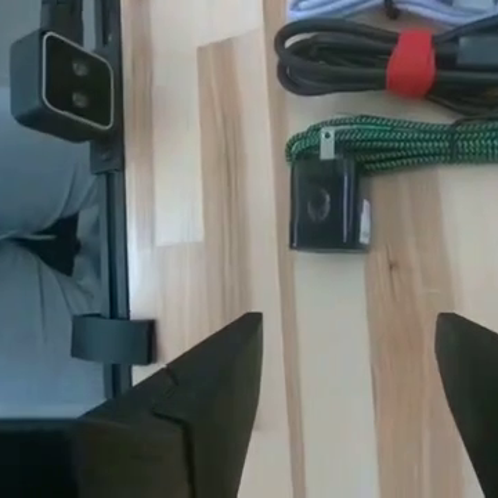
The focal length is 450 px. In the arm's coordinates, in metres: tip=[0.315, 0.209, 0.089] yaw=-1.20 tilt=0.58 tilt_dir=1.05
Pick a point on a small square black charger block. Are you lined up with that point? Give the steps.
Small square black charger block: at (328, 208)
Going straight down, the gripper lands at: (418, 310)
Gap right in the picture ≈ -0.031 m
Gap up in the picture ≈ 0.043 m
Picture right, in the arm's axes = (cos(yaw), sin(yaw)) = (cos(-1.20), sin(-1.20)) = (0.362, -0.932)
Picture up, in the arm's axes = (-sin(yaw), cos(yaw)) = (0.932, 0.362)
Move = gap right × picture right + gap up × picture up = -0.031 × (0.362, -0.932) + 0.043 × (0.932, 0.362) = (0.029, 0.044) m
Target = tip + move = (0.315, 0.209) + (0.029, 0.044) = (0.344, 0.253) m
Distance to move = √(0.029² + 0.044²) = 0.053 m
Lined up (within 0.02 m)? 0.053 ≥ 0.02, so no
